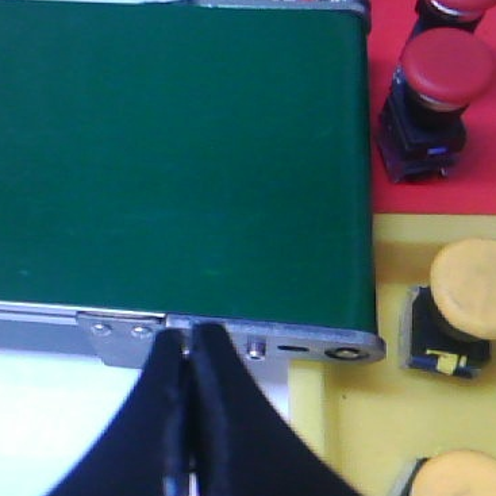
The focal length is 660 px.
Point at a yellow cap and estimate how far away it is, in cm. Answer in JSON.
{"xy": [484, 284], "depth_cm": 23.6}
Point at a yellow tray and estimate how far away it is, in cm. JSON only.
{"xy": [376, 416], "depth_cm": 29.0}
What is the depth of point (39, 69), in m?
0.298
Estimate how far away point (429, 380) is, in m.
0.296
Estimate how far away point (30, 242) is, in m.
0.261
